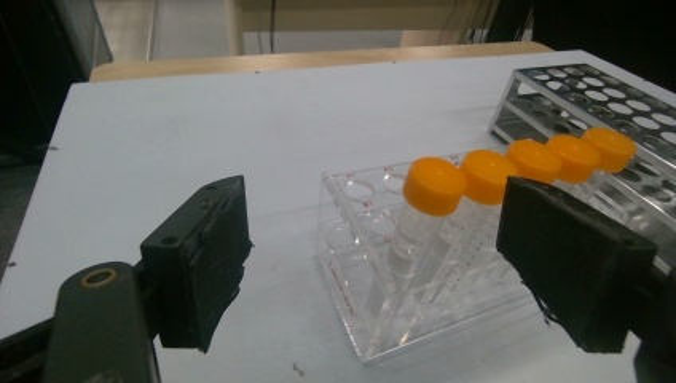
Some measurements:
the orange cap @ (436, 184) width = 0.020 m.
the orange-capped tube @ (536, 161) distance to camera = 0.134 m.
